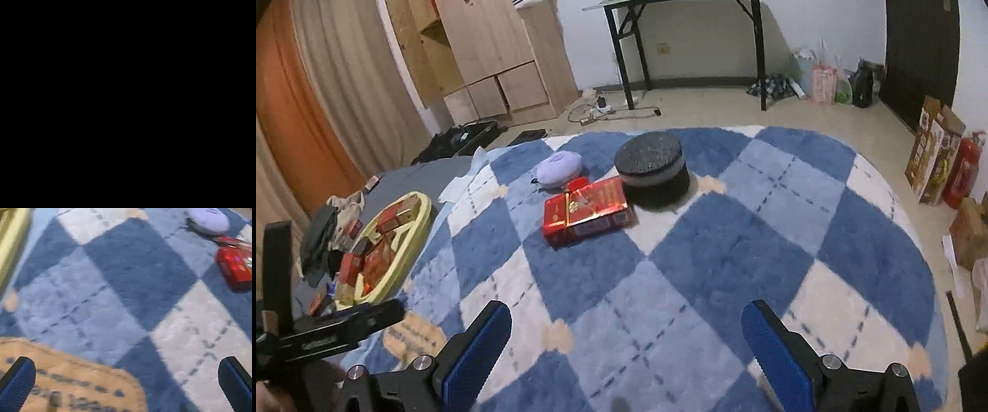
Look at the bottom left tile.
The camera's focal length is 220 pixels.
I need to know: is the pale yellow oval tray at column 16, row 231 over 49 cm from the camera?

No.

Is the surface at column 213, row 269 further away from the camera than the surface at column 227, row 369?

Yes.

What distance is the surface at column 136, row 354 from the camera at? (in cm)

19.2 cm.

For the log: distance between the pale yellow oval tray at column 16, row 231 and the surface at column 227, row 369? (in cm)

22.7 cm.

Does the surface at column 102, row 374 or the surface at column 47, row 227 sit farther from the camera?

The surface at column 47, row 227.

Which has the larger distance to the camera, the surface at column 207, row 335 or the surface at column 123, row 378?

The surface at column 207, row 335.

